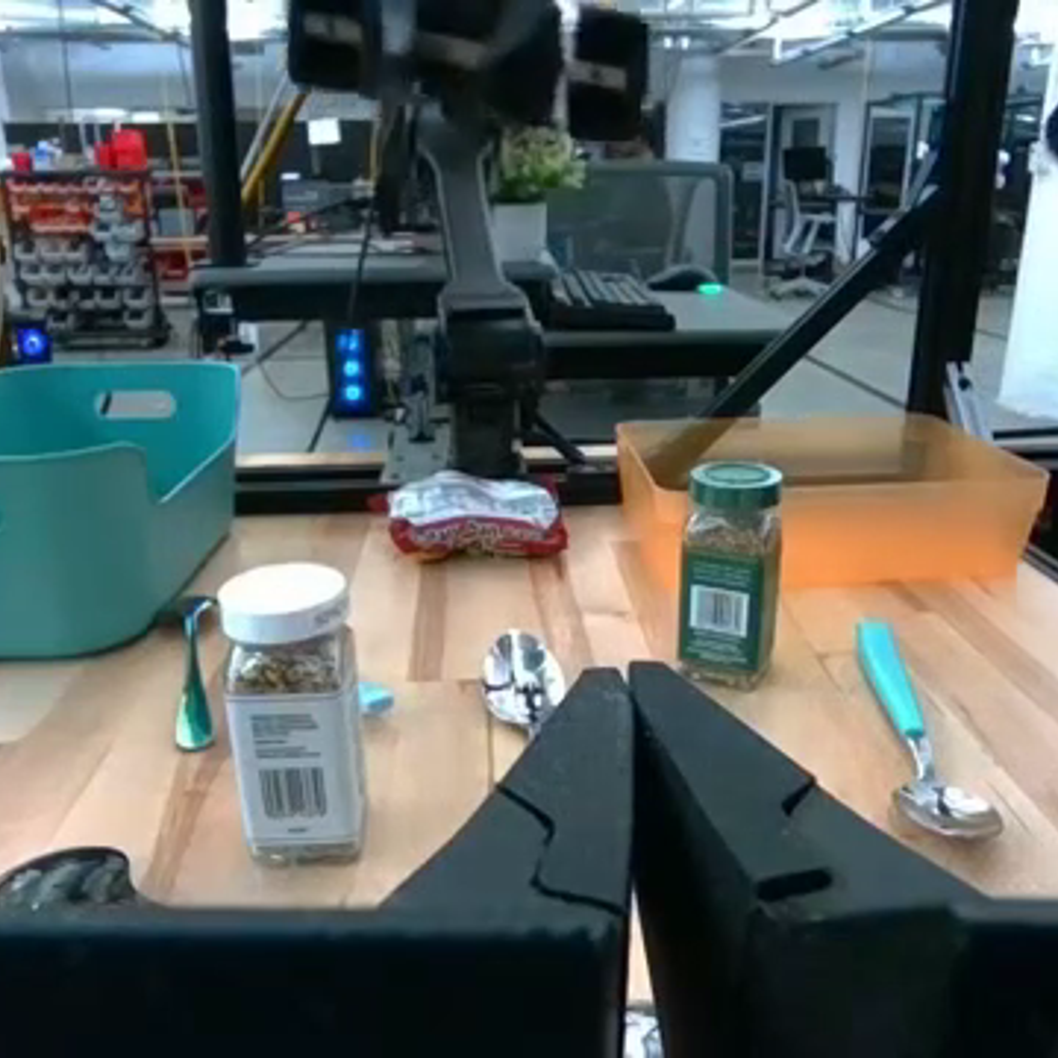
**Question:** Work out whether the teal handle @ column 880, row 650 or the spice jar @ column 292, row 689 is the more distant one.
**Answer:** The teal handle

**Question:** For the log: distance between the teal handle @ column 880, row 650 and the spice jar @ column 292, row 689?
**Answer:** 30.2 centimeters

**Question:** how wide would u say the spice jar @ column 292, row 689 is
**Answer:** 4.7 centimeters

